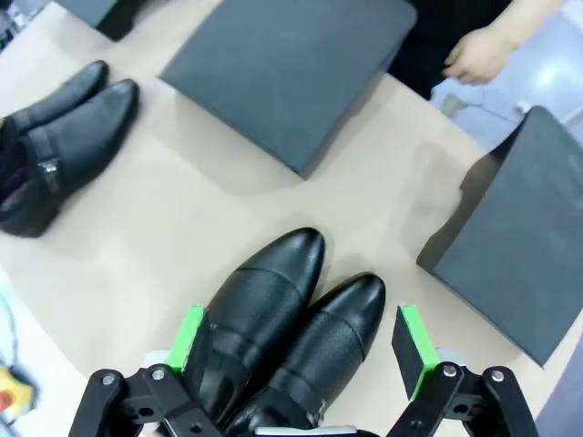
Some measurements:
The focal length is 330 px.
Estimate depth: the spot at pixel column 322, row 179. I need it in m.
about 0.399 m
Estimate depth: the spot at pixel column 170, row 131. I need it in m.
about 0.411 m
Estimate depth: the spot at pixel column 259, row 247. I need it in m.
about 0.385 m
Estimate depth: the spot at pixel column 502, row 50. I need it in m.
about 0.392 m
